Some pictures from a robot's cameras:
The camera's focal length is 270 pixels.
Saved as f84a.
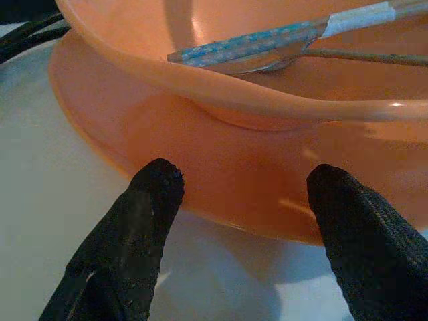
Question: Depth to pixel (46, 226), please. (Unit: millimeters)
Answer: 113 mm.

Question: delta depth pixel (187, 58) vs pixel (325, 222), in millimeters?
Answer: 34 mm.

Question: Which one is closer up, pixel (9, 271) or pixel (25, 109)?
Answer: Pixel (9, 271).

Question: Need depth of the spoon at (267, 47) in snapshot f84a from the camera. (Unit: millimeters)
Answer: 123 mm.

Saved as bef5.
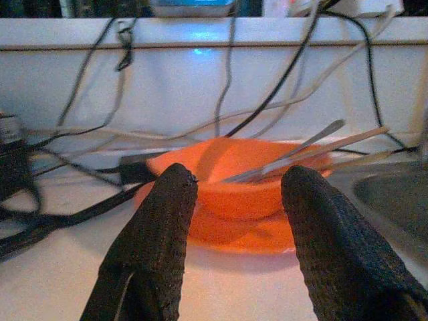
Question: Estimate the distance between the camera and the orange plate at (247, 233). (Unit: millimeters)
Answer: 255 mm.

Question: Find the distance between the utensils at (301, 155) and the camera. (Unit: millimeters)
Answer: 313 mm.

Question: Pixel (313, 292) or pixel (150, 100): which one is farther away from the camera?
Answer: Pixel (150, 100).

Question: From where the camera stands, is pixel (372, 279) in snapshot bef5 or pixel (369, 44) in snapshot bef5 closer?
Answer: Pixel (372, 279) in snapshot bef5.

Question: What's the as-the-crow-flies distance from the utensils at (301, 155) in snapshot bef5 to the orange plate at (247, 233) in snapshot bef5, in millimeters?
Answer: 117 mm.

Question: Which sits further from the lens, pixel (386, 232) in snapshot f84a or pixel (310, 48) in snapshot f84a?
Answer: Pixel (310, 48) in snapshot f84a.

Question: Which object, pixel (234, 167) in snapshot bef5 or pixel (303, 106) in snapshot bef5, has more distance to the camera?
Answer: Pixel (303, 106) in snapshot bef5.

